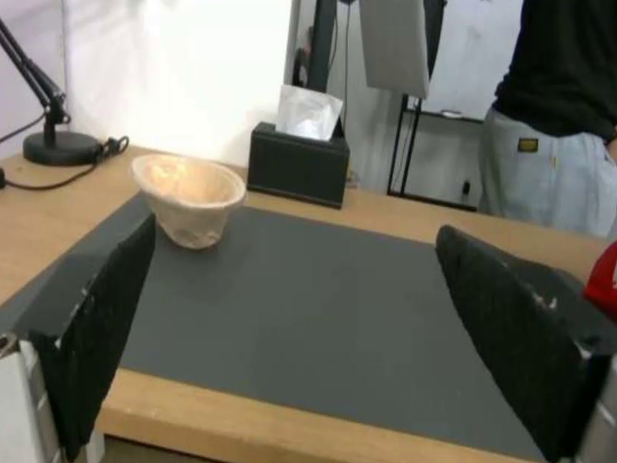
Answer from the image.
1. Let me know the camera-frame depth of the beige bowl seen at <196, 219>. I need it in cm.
About 46.2 centimeters from the camera.
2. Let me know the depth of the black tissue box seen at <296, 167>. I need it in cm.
About 74.0 centimeters from the camera.
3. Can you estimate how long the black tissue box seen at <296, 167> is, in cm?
Around 19.8 centimeters, longest side.
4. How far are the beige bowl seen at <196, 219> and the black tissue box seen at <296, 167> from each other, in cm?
Roughly 32.7 centimeters.
